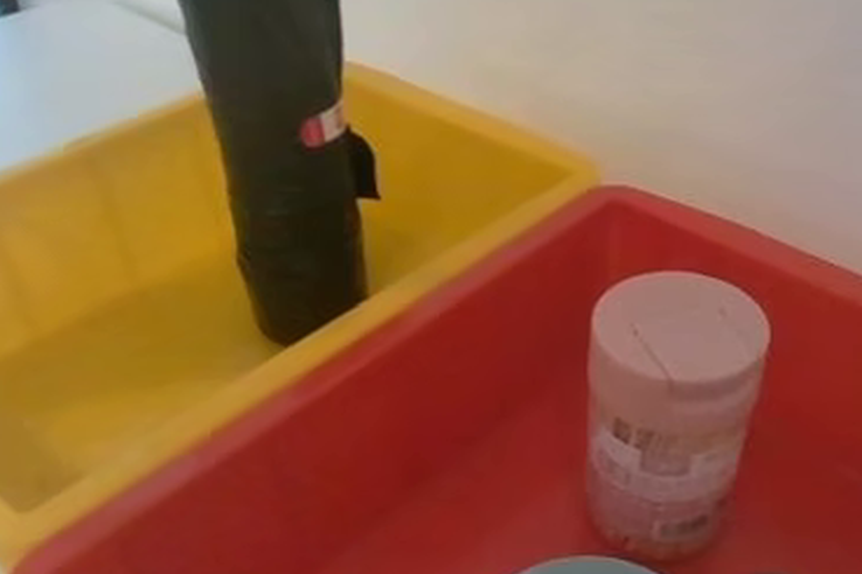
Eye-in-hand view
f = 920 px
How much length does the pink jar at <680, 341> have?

0.088 meters end to end.

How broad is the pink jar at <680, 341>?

I'd say 0.044 meters.

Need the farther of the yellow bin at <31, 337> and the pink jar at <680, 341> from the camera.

I'd go with the yellow bin.

